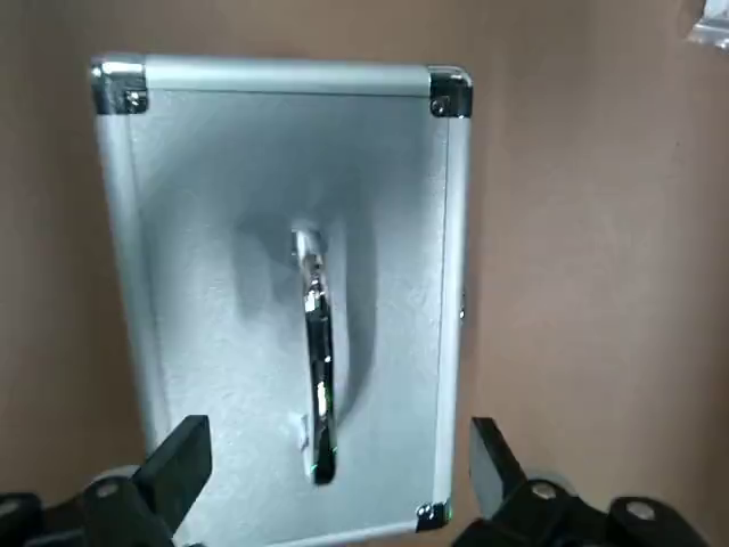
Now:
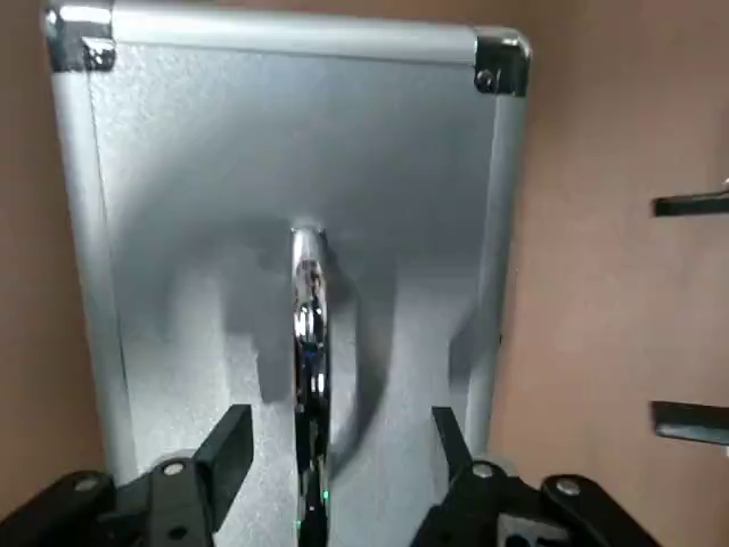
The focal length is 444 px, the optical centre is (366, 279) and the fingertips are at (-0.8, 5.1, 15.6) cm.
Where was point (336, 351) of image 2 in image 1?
[335, 323]
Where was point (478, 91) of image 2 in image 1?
[433, 116]
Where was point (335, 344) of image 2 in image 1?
[334, 317]
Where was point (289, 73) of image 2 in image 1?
[286, 108]
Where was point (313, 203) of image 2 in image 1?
[310, 208]
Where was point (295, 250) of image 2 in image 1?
[298, 245]
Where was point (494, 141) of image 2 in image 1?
[448, 153]
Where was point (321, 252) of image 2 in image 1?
[319, 247]
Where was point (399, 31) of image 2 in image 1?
[369, 72]
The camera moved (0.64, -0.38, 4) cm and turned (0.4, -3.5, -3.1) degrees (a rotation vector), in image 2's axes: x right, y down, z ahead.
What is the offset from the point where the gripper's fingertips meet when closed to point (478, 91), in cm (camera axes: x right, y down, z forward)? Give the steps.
Same point in image 1: (433, 116)
Lens distortion: small
Corrected for the turn = (433, 116) rotated by (-0.4, 3.5, 3.1) degrees = (470, 122)
Disparity in y = 122 - 91 = 31 px
Pixels from centre = 122 - 279 = -157 px
Depth = (focal length * move down - pixels from centre * move ahead) / disparity = (444 * (-0.38) - (-157) * 4) / 31 = (-168.72 - (-628)) / 31 = 459.28 / 31 = 14.8 cm
Right of the camera = (x - centre x) * depth / focal length = (478 - 366) * 14.8 / 444 = 3.7 cm
Down from the camera = (y - centre y) * depth / focal length = (91 - 279) * 14.8 / 444 = -6.3 cm
Offset = (right, down, depth) - fingertips = (3.7, -6.3, 14.8) - (-0.8, 5.1, 15.6) = (4.5, -11.4, -0.8) cm
Between the fingers? no
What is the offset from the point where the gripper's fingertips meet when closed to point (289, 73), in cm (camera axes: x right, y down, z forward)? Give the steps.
Same point in image 1: (286, 108)
Lens distortion: small
Corrected for the turn = (286, 108) rotated by (-0.4, 3.5, 3.1) degrees = (323, 110)
Disparity in y = 110 - 73 = 37 px
Pixels from centre = 110 - 279 = -169 px
Depth = (focal length * move down - pixels from centre * move ahead) / disparity = (444 * (-0.38) - (-169) * 4) / 37 = (-168.72 - (-676)) / 37 = 507.28 / 37 = 13.7 cm
Right of the camera = (x - centre x) * depth / focal length = (289 - 366) * 13.7 / 444 = -2.4 cm
Down from the camera = (y - centre y) * depth / focal length = (73 - 279) * 13.7 / 444 = -6.4 cm
Offset = (right, down, depth) - fingertips = (-2.4, -6.4, 13.7) - (-0.8, 5.1, 15.6) = (-1.6, -11.5, -1.9) cm
Between the fingers? no
